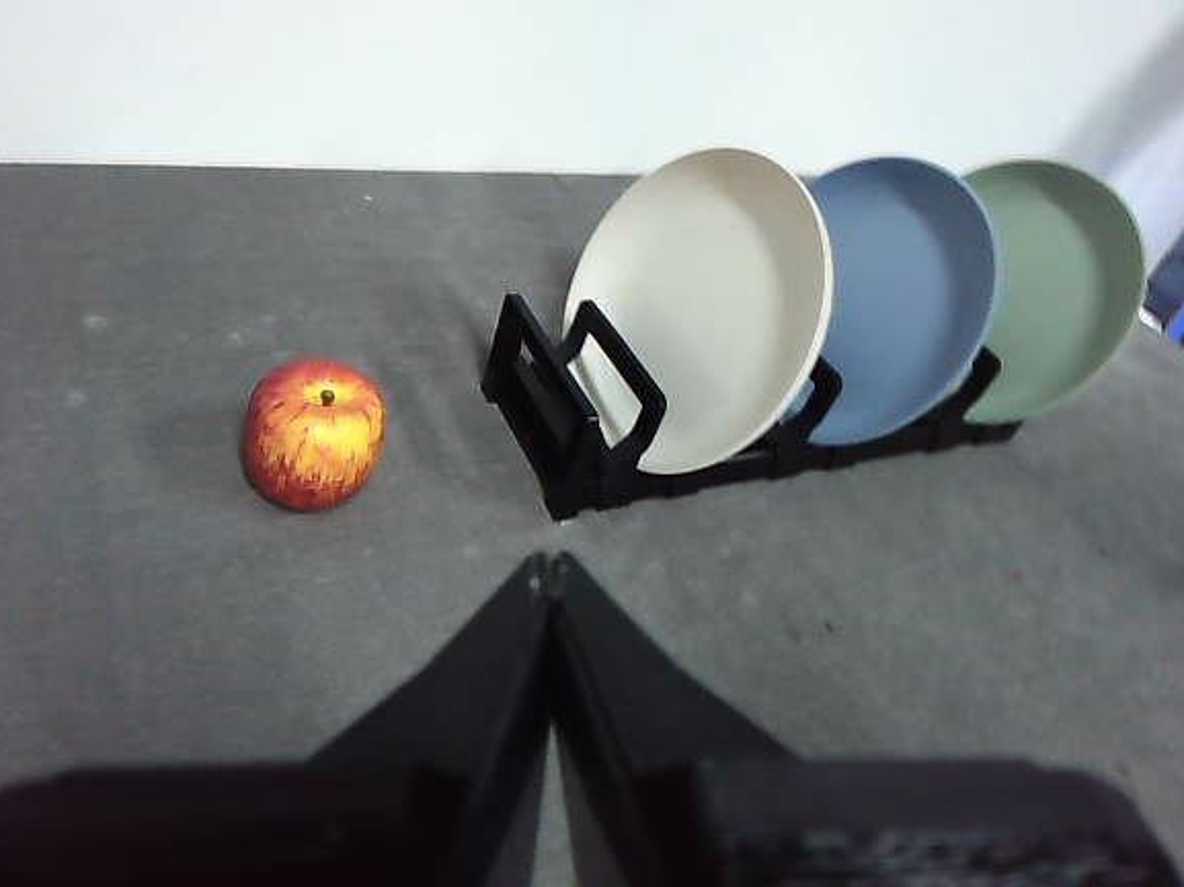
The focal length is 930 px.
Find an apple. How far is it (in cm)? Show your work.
Location: (317, 415)
Edges: (299, 507), (328, 360)
Span in pixels = √((328 - 299)² + (507 - 360)²) = 150 px
Actual span ≈ 7.8 cm
Depth = focal length · actual span / span in pixels = 930 · 7.8 / 150 = 48.4 cm
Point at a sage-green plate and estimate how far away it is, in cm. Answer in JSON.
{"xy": [1070, 235], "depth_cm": 68.1}
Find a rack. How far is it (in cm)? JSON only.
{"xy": [548, 413], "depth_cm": 54.6}
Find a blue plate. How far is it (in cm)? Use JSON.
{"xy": [910, 228], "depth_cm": 62.4}
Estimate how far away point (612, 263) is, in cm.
62.7
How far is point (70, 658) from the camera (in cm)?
40.4
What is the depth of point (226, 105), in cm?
72.3
